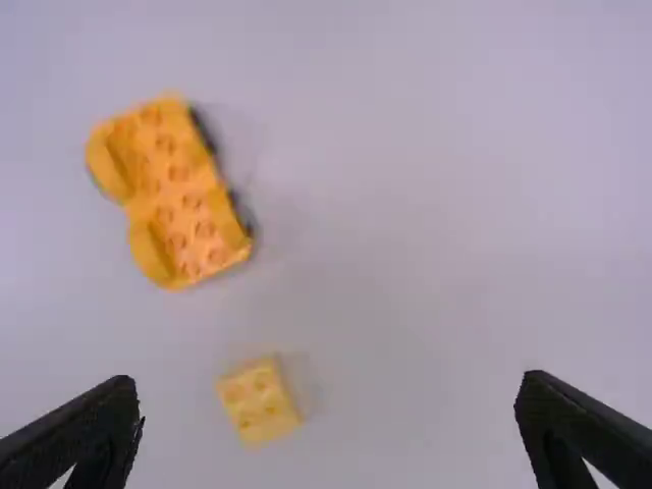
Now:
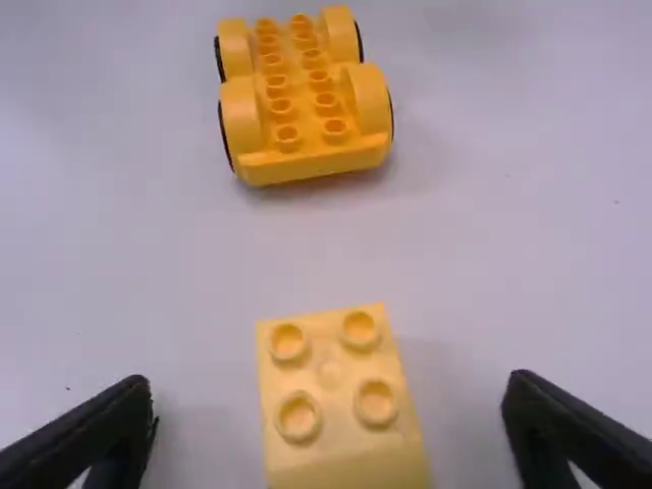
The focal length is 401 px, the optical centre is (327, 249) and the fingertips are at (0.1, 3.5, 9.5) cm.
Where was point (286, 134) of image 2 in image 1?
[183, 263]
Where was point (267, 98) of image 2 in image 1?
[159, 235]
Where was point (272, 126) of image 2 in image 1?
[172, 258]
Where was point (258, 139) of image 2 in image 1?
[166, 274]
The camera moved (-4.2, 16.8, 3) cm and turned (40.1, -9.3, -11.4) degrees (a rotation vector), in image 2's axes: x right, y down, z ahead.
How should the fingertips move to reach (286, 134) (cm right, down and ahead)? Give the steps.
Same point in image 1: (183, 263)
Lens distortion: small
Without the rotation = (183, 263) rotated by (-40.1, 9.3, 11.4) degrees = (191, 563)
Parallax in y = 563 − 134 = 429 px
Pixels from centre = 563 − 249 = 314 px
Depth = (focal length × move down − pixels from centre × move ahead) ÷ parallax = (401 × 16.8 − 314 × 3) ÷ 429 = (6736.8 − 942) ÷ 429 = 5794.8 ÷ 429 = 13.5 cm
Right of the camera = (x − centre x) × depth ÷ focal length = (286 − 327) × 13.5 ÷ 401 = -1.4 cm
Down from the camera = (y − centre y) × depth ÷ focal length = (134 − 249) × 13.5 ÷ 401 = -3.9 cm
From the fingertips = (right, down, depth) − fingertips = (-1.4, -3.9, 13.5) − (0.1, 3.5, 9.5) = (-1.5, -7.4, 4.0) cm
Between the fingers? no
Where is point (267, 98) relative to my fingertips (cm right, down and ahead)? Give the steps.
Same point in image 1: (159, 235)
Lens distortion: small
Without the rotation = (159, 235) rotated by (-40.1, 9.3, 11.4) degrees = (180, 515)
Parallax in y = 515 − 98 = 417 px
Pixels from centre = 515 − 249 = 266 px
Depth = (focal length × move down − pixels from centre × move ahead) ÷ parallax = (401 × 16.8 − 266 × 3) ÷ 417 = (6736.8 − 798) ÷ 417 = 5938.8 ÷ 417 = 14.2 cm
Right of the camera = (x − centre x) × depth ÷ focal length = (267 − 327) × 14.2 ÷ 401 = -2.1 cm
Down from the camera = (y − centre y) × depth ÷ focal length = (98 − 249) × 14.2 ÷ 401 = -5.3 cm
From the fingertips = (right, down, depth) − fingertips = (-2.1, -5.3, 14.2) − (0.1, 3.5, 9.5) = (-2.2, -8.8, 4.7) cm
Between the fingers? no
